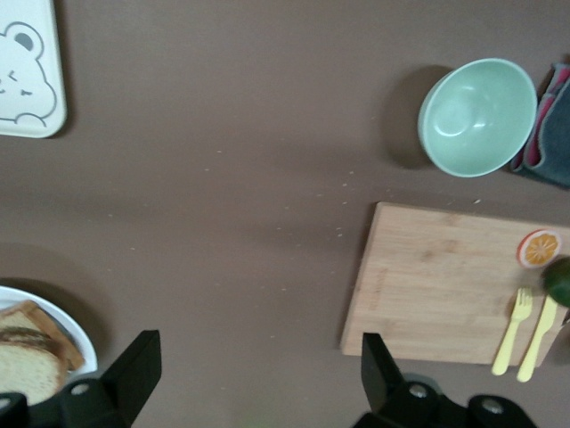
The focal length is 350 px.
Operator: How wide is the orange slice, so I know how far to open the claw, in centimetres? No need to be exact. Just the number.
Robot: 6
Operator: In terms of depth, which comes first from the camera: the green bowl or the cutting board?
Robot: green bowl
Operator: So how far away from us is the avocado in this picture, in centimetres? No need to be exact. Just the number.
Robot: 45
Operator: Guess how far the orange slice is from the lens. Measure in centimetres. No need to be exact. Just the number.
Robot: 46
